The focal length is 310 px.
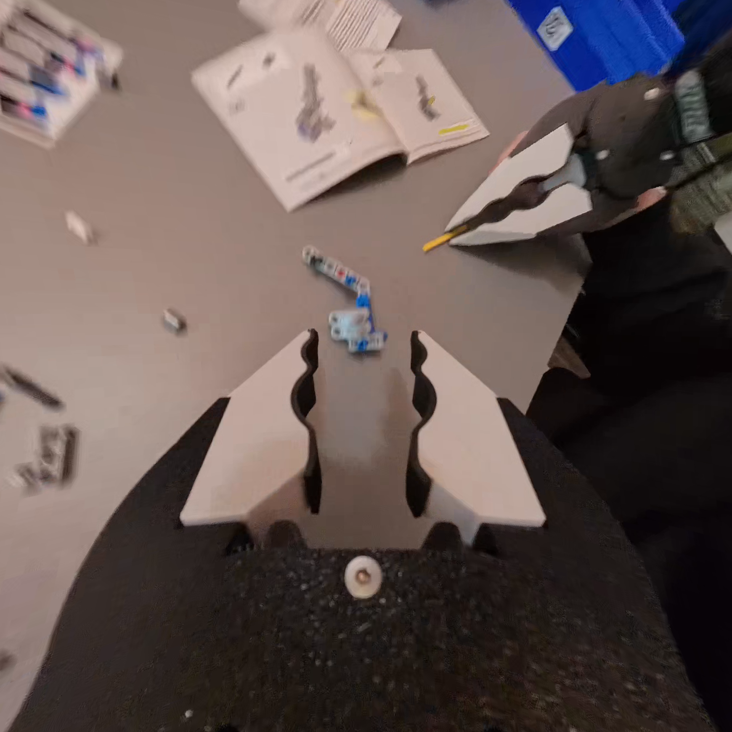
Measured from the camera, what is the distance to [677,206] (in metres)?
2.816

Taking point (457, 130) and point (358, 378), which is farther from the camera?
point (457, 130)

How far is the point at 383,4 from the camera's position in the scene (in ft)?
0.948

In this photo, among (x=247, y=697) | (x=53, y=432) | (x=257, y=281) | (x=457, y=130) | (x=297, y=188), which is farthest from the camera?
(x=457, y=130)

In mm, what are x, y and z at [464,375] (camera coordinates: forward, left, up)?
(104, -34, -3)

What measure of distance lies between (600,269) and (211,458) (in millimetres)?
408

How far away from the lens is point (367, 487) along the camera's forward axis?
178mm

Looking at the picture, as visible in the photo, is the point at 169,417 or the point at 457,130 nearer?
the point at 169,417

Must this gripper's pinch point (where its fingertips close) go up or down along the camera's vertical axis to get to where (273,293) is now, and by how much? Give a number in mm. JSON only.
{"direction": "up", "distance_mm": 29}

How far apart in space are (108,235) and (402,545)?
22.8 cm

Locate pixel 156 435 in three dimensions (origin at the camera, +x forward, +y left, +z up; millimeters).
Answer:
(142, 97, -32)

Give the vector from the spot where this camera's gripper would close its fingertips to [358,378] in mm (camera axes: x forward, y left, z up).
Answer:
(40, 4, -22)

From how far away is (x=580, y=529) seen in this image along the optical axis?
61 millimetres

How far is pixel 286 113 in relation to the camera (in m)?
0.204

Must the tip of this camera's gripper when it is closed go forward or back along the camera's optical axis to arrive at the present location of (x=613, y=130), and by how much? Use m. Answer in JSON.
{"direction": "forward", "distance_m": 0.059}

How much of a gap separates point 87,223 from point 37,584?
0.158m

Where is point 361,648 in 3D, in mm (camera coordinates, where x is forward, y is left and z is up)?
(43, 1, -39)

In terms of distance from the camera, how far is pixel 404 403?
20.2cm

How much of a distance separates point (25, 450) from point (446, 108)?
400mm

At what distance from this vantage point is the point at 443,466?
7.3 cm

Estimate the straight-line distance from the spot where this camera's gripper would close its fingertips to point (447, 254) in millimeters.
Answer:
145

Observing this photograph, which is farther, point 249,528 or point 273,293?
point 273,293

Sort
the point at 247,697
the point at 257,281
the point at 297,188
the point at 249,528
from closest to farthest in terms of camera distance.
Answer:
the point at 247,697
the point at 249,528
the point at 257,281
the point at 297,188

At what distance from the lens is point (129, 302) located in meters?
0.151

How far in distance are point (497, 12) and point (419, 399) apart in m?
0.588

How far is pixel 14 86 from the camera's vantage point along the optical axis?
153mm

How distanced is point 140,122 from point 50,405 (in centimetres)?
16.2
